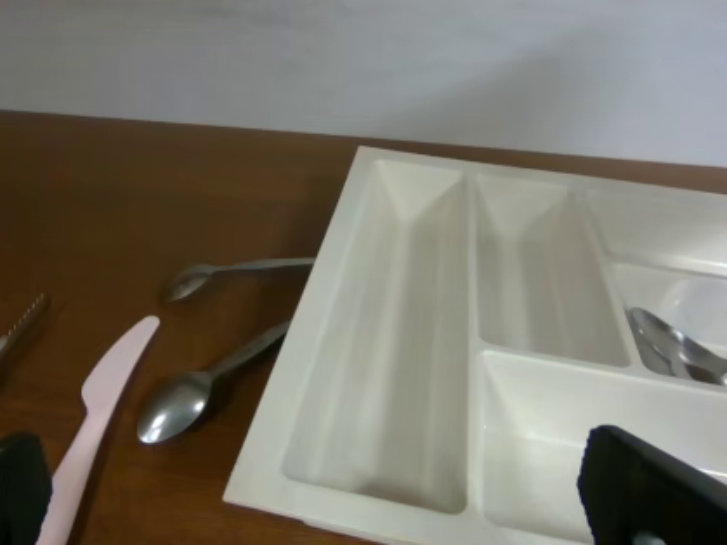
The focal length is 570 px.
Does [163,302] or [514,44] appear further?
[514,44]

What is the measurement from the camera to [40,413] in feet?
0.933

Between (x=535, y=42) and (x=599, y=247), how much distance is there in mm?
258

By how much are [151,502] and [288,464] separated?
77mm

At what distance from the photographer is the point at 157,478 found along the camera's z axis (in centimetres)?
26.4

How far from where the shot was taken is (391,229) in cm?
46.4

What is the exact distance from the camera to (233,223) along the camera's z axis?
1.484 feet

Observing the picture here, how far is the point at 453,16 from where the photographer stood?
1.776 ft

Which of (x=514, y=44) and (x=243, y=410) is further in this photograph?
(x=514, y=44)

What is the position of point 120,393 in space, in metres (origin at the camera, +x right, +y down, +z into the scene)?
(-0.133, 0.066, 0.300)

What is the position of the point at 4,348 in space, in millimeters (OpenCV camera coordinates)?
(-212, 45, 316)

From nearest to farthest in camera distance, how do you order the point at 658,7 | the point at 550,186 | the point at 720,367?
the point at 720,367 < the point at 550,186 < the point at 658,7

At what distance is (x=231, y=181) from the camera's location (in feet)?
1.664

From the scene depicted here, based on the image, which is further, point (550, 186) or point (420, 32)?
point (420, 32)

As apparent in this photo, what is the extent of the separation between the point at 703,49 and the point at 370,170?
1.188 feet

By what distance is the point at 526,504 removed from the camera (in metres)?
0.275

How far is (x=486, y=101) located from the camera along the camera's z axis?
0.590 meters

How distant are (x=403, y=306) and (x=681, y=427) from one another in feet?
0.555

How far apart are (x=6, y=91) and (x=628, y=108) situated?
2.204 ft

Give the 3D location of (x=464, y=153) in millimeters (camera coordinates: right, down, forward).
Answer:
(104, -125, 599)

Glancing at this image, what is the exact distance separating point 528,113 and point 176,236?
38.4cm

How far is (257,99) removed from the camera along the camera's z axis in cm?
59.4

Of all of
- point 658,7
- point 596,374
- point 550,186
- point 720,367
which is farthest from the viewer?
point 658,7
